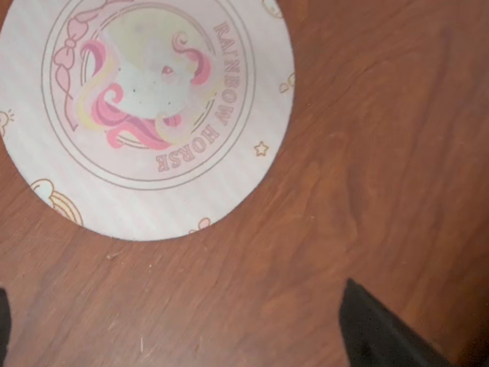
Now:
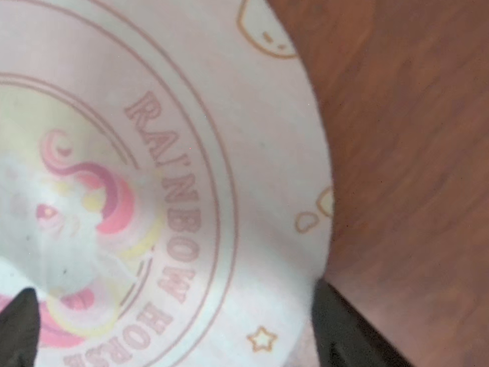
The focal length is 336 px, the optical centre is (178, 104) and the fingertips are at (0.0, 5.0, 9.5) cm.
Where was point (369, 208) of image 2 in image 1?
[307, 87]
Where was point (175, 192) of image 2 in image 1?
[230, 67]
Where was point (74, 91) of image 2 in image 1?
[193, 16]
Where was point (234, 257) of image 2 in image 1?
[252, 102]
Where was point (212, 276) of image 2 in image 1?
[241, 112]
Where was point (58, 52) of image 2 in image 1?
[190, 0]
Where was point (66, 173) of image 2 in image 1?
[181, 52]
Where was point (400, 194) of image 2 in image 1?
[319, 81]
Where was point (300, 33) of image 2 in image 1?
[284, 10]
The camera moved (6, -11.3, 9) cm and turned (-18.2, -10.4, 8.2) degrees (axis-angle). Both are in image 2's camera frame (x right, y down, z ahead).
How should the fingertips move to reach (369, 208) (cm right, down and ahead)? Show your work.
Same point in image 1: (307, 87)
Lens distortion: small
Corrected for the turn = (307, 87) rotated by (18.2, 10.4, -8.2) degrees = (385, -61)
Shift in y = -61 - 208 = -269 px
Pixels from centre = -61 - 104 = -165 px
Depth = (focal length * move down - pixels from centre * move ahead) / shift = (336 * (-11.3) - (-165) * 9) / (-269) = (-3796.8 - (-1485)) / (-269) = -2311.8 / (-269) = 8.6 cm
Right of the camera ≈ 4.9 cm
Down from the camera ≈ 2.5 cm
Offset = (right, down, depth) - fingertips = (4.9, 2.5, 8.6) - (0.0, 5.0, 9.5) = (4.9, -2.5, -0.9) cm
Is that point where the fingertips would close? no
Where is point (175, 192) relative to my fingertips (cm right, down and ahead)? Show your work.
Same point in image 1: (230, 67)
Lens distortion: small
Corrected for the turn = (230, 67) rotated by (18.2, 10.4, -8.2) degrees = (289, -67)
Shift in y = -67 - 192 = -259 px
Pixels from centre = -67 - 104 = -171 px
Depth = (focal length * move down - pixels from centre * move ahead) / shift = (336 * (-11.3) - (-171) * 9) / (-259) = (-3796.8 - (-1539)) / (-259) = -2257.8 / (-259) = 8.7 cm
Right of the camera ≈ -0.1 cm
Down from the camera ≈ 2.1 cm
Offset = (right, down, depth) - fingertips = (-0.1, 2.1, 8.7) - (0.0, 5.0, 9.5) = (-0.1, -2.9, -0.8) cm
Is that point where the fingertips would close? no
